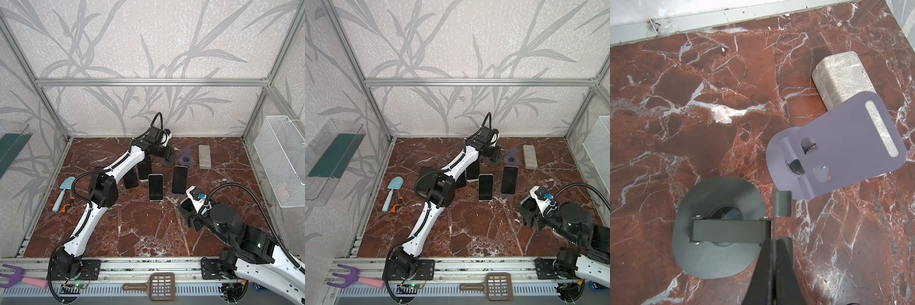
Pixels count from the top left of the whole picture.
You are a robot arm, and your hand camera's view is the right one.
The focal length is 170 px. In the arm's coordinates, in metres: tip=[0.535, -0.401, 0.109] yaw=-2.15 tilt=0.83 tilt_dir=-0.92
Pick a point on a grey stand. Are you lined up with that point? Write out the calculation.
Grey stand: pixel (701, 252)
Where the gripper would land, going straight down: (745, 230)
Gap right in the picture ≈ -0.039 m
Gap up in the picture ≈ -0.014 m
Picture right, in the arm's axes = (cos(yaw), sin(yaw)) = (cos(-2.15), sin(-2.15)) = (-0.547, -0.837)
Picture up, in the arm's axes = (-sin(yaw), cos(yaw)) = (0.837, -0.547)
Move = gap right × picture right + gap up × picture up = -0.039 × (-0.547, -0.837) + (-0.014) × (0.837, -0.547) = (0.010, 0.040) m
Goal = tip + move = (0.535, -0.401) + (0.010, 0.040) = (0.545, -0.361) m
Distance to move = √(0.010² + 0.040²) = 0.041 m
Lined up (within 0.02 m)? 0.041 ≥ 0.02, so no
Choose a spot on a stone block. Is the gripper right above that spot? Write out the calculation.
Stone block: pixel (841, 76)
Where the gripper would land, going straight down: (745, 230)
Gap right in the picture ≈ 0.110 m
Gap up in the picture ≈ 0.175 m
Picture right, in the arm's axes = (cos(yaw), sin(yaw)) = (cos(-2.15), sin(-2.15)) = (-0.547, -0.837)
Picture up, in the arm's axes = (-sin(yaw), cos(yaw)) = (0.837, -0.547)
Move = gap right × picture right + gap up × picture up = 0.110 × (-0.547, -0.837) + 0.175 × (0.837, -0.547) = (0.086, -0.188) m
Goal = tip + move = (0.535, -0.401) + (0.086, -0.188) = (0.621, -0.589) m
Distance to move = √(0.086² + (-0.188)²) = 0.207 m
Lined up (within 0.02 m)? 0.207 ≥ 0.02, so no
